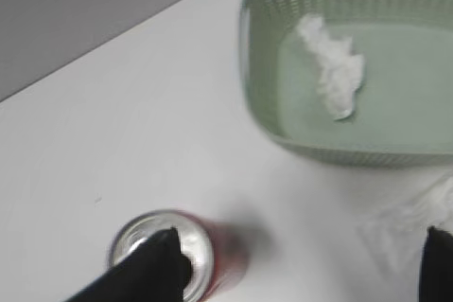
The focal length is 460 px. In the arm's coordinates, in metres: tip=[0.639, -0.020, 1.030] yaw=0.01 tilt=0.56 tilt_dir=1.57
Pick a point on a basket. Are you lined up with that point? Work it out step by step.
Basket: pixel (405, 141)
Going straight down, the gripper lands at: (294, 246)
Gap right in the picture: about 0.095 m
Gap up in the picture: about 0.089 m
Picture right, in the arm's axes = (cos(yaw), sin(yaw)) = (cos(0.01), sin(0.01)) = (1.000, 0.010)
Picture up, in the arm's axes = (-sin(yaw), cos(yaw)) = (-0.010, 1.000)
Move = gap right * picture right + gap up * picture up = 0.095 * (1.000, 0.010) + 0.089 * (-0.010, 1.000) = (0.094, 0.090) m
Goal = tip + move = (0.639, -0.020) + (0.094, 0.090) = (0.733, 0.070) m
Length of the move = sqrt(0.094^2 + 0.090^2) = 0.130 m
Lined up (within 0.02 m)? 0.130 >= 0.02, so no
